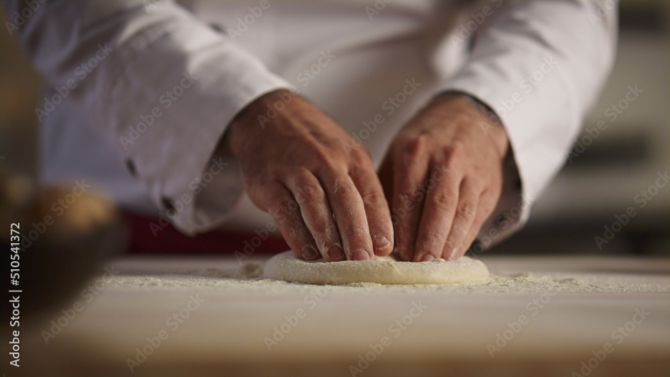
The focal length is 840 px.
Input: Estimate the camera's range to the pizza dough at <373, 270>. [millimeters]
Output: About 743 mm.
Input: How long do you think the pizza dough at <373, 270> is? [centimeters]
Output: Looks like 20.0 cm.
